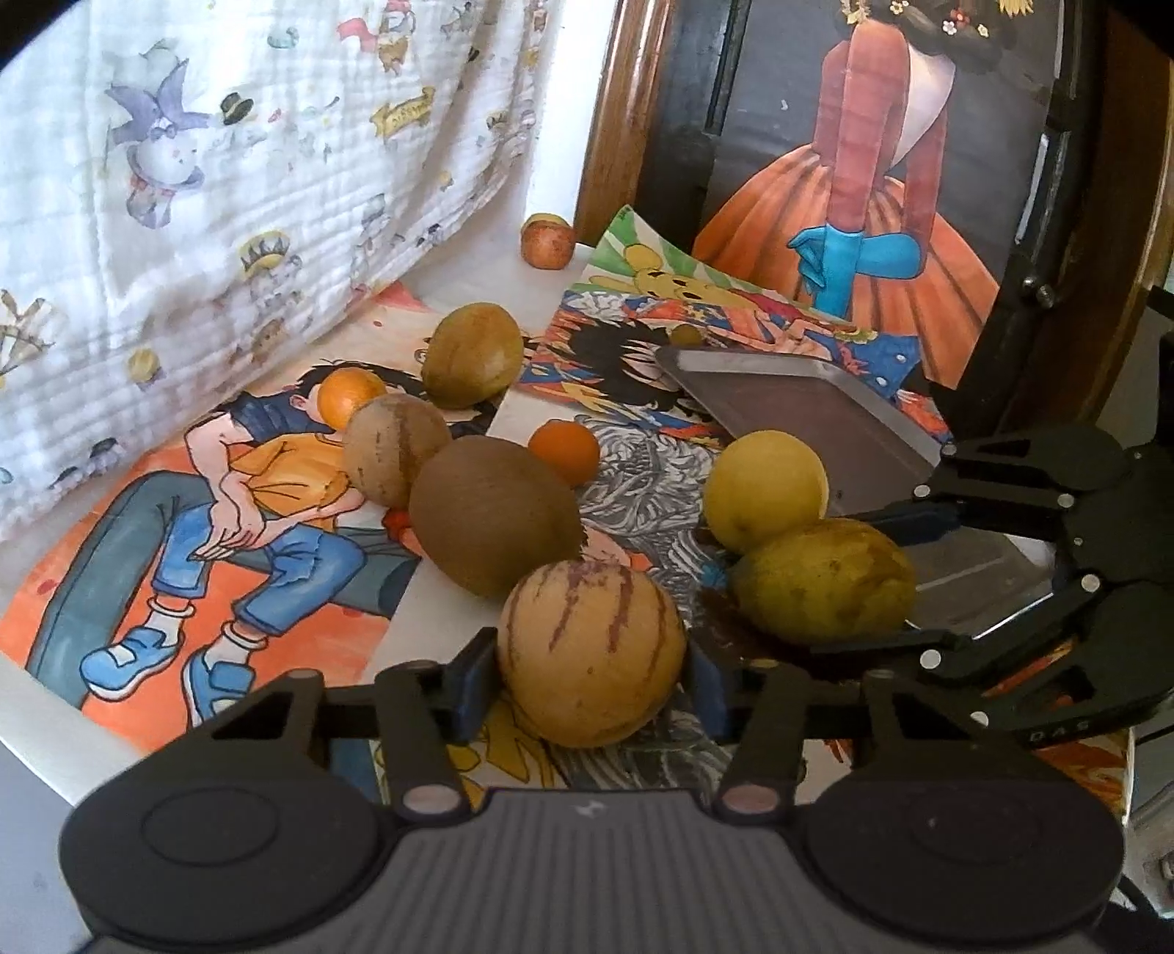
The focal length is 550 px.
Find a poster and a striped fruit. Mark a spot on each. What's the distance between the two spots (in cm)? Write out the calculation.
Poster: pixel (878, 147), depth: about 68.1 cm
Striped fruit: pixel (588, 637), depth: about 12.6 cm
Gap in the image plane: about 81.3 cm
Depth gap = 68.1 - 12.6 = 55.5 cm
Straight-line distance = sqrt(gap in the image plane^2 + depth gap^2) = sqrt(81.3^2 + 55.5^2) = 98.4 cm
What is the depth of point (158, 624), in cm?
13.6
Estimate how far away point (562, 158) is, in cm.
61.4
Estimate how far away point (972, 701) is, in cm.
12.2
